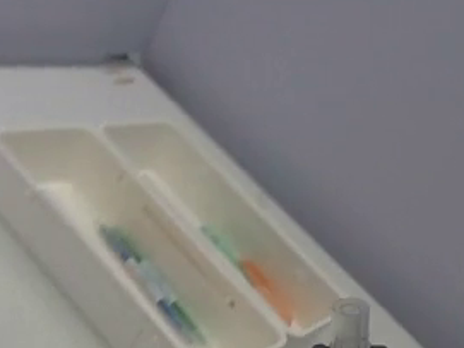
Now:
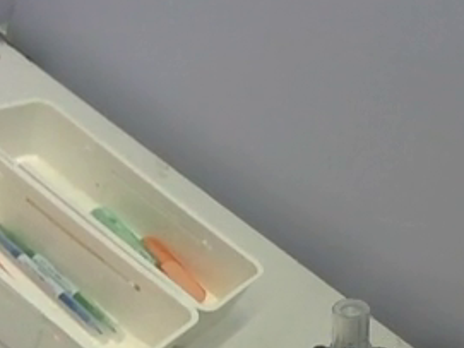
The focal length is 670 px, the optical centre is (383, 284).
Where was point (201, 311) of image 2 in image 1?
[289, 335]
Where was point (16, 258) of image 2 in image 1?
[124, 261]
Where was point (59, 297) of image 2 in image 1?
[158, 303]
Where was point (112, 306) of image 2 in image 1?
[205, 318]
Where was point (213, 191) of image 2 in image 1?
[307, 227]
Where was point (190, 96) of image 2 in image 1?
[300, 136]
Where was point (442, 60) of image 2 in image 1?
out of view
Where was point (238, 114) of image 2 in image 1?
[343, 157]
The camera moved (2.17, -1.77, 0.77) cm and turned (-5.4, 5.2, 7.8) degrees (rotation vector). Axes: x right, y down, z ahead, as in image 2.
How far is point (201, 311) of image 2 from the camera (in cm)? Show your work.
In image 1: (289, 335)
Lens distortion: small
Without the rotation = (289, 335) rotated by (5.4, -5.2, -7.8) degrees = (230, 289)
Parallax in x = 230 - 201 = 29 px
Pixels from centre = 230 - 383 = -153 px
Depth = (focal length * move right - pixels from centre * move ahead) / parallax = (670 * 2.17 - (-153) * 0.77) / 29 = (1453.9 - (-117.81)) / 29 = 1571.71 / 29 = 54.2 cm
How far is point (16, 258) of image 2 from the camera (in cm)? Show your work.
In image 1: (124, 261)
Lens distortion: too large to triangulate
Depth: about 53.8 cm
